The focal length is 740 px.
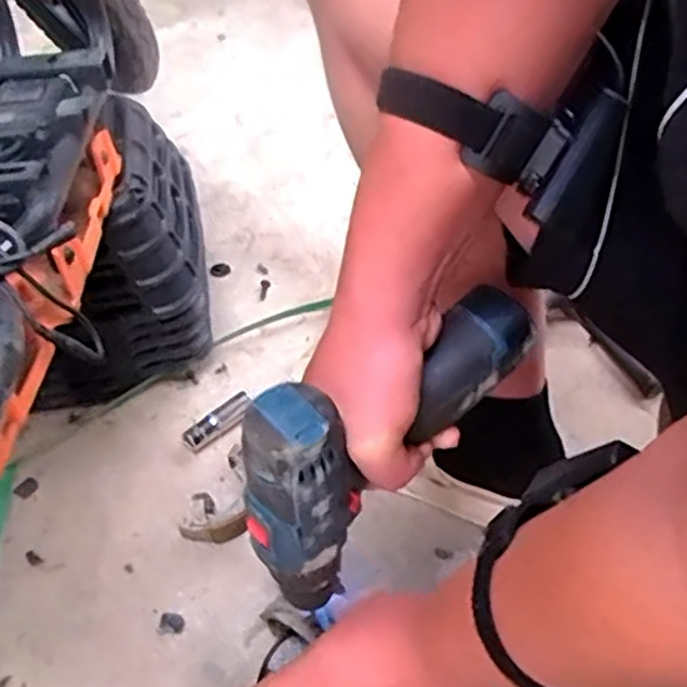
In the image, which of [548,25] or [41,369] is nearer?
[548,25]

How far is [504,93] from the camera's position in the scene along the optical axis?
1.069 feet

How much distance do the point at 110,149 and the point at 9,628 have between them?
0.408m

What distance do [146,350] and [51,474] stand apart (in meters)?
0.146

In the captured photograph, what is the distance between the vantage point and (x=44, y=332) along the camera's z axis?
19.01 inches

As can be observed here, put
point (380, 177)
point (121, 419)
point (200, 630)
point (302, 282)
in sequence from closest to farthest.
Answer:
point (380, 177) → point (200, 630) → point (121, 419) → point (302, 282)

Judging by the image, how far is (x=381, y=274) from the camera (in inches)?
14.00

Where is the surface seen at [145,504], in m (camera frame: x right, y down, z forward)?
(-0.181, 0.147, 0.672)

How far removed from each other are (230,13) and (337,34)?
4.703 ft

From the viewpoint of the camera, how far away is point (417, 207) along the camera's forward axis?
13.54 inches

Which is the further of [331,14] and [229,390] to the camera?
[229,390]

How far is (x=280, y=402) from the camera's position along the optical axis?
13.88 inches

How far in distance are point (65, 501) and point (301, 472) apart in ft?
1.333

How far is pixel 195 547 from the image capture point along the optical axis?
63.4 cm

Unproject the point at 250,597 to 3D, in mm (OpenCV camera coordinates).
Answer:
(-77, 209, 605)

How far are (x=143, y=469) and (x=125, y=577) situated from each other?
0.116 metres

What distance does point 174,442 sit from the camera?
72.7cm

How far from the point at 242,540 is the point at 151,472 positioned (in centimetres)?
12.4

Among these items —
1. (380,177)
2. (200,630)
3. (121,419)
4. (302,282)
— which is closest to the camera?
(380,177)

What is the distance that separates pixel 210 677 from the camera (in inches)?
22.12

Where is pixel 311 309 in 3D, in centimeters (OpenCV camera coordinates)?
(-3.7, -4.0, 86.0)

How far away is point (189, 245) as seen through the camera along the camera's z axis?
2.422ft

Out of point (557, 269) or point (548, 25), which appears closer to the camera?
point (548, 25)
